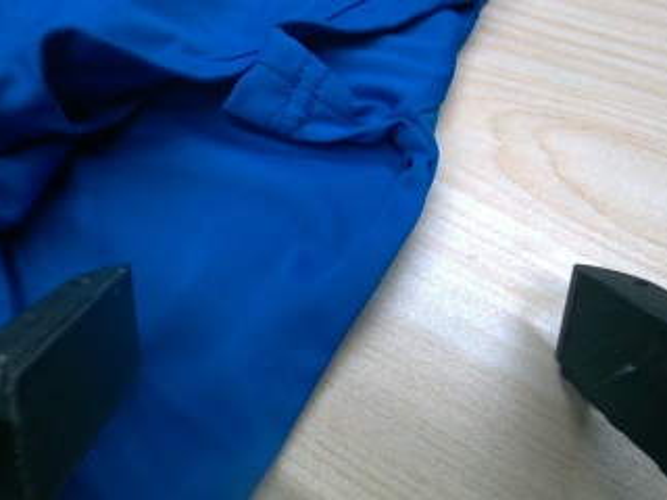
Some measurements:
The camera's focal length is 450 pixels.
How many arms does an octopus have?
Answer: An octopus has eight arms.
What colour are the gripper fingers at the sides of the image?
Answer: Very dark, almost black
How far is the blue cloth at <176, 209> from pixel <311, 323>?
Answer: roughly 3.9cm
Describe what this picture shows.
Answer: A piece of stretchy-looking fabric with folds and a stitched seam lies on a wood-grain surface between two dark gripper fingers.
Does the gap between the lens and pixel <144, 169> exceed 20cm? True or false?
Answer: false
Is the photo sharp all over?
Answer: No, it is somewhat soft and grainy, with a bright glare on the surface.
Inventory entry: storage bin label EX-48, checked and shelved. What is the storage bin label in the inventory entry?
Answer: EX-48
